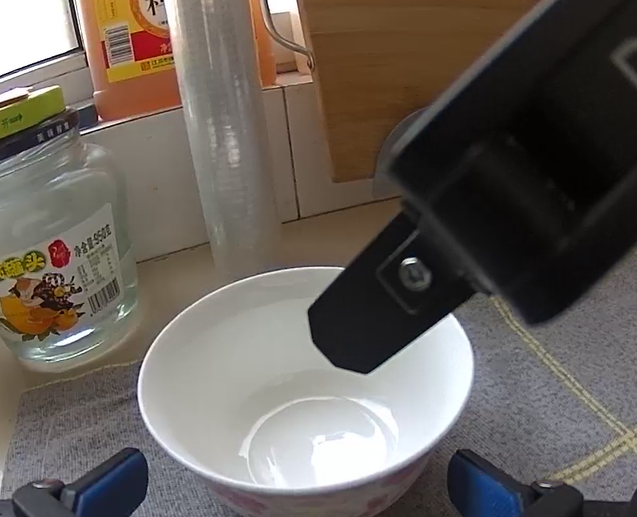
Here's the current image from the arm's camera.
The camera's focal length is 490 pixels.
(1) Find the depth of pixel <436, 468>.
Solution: Approximately 16 centimetres.
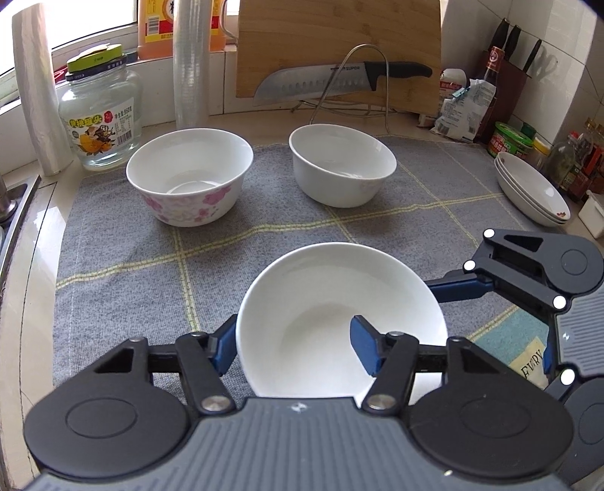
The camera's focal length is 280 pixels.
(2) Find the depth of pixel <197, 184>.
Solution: Approximately 26 centimetres.
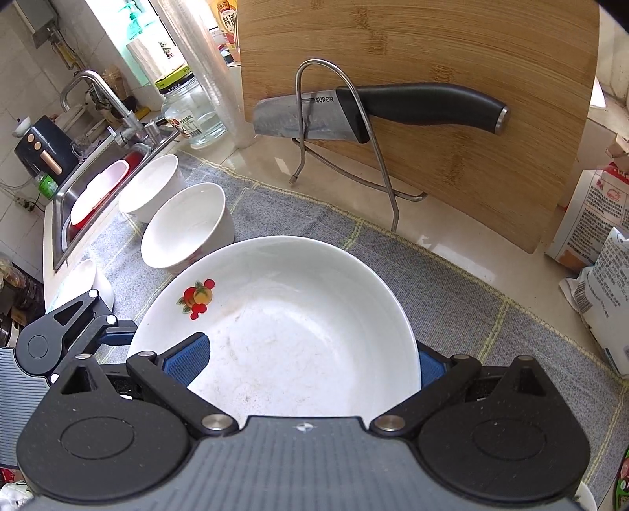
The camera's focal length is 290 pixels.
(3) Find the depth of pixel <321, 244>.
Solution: Approximately 15 centimetres.
